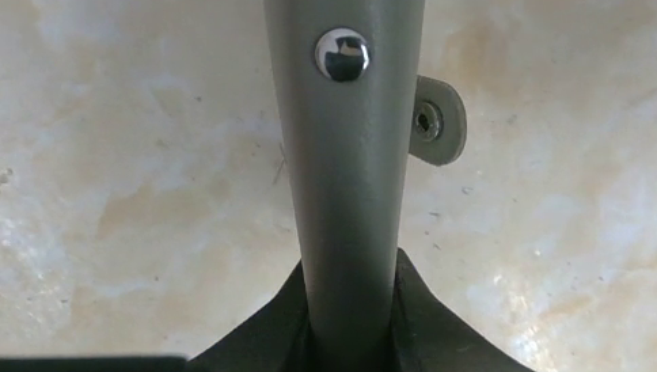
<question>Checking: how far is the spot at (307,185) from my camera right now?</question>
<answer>8.0 cm</answer>
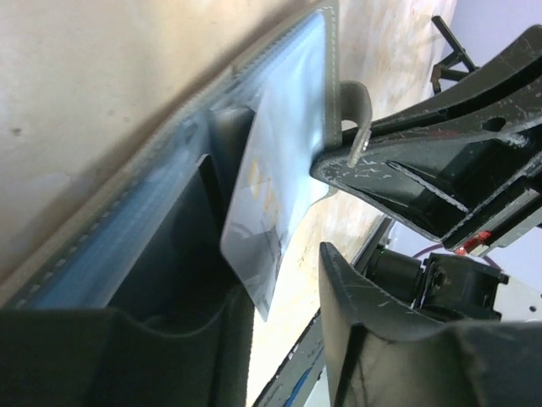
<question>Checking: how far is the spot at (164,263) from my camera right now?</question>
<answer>9.6 cm</answer>
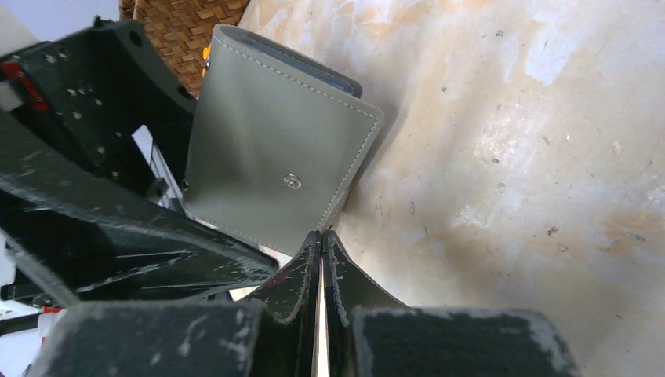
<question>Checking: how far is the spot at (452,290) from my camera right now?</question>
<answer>12.9 cm</answer>
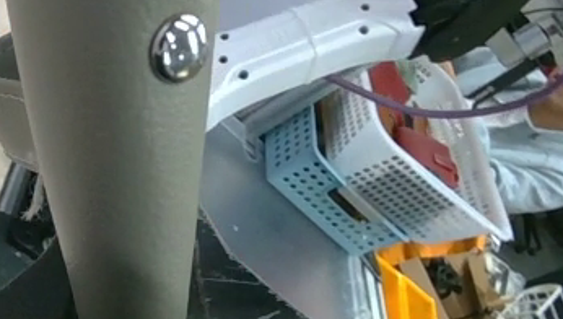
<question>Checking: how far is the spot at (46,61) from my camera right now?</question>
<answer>6.7 cm</answer>
